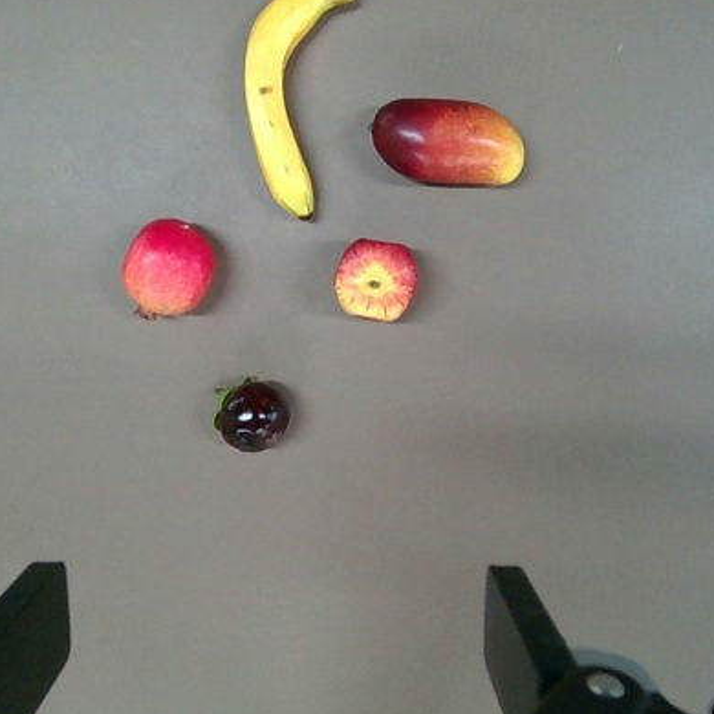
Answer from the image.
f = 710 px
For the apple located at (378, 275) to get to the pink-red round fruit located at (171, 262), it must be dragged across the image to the left.
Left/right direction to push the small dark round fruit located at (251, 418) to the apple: right.
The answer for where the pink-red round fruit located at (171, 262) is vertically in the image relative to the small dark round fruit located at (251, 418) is up.
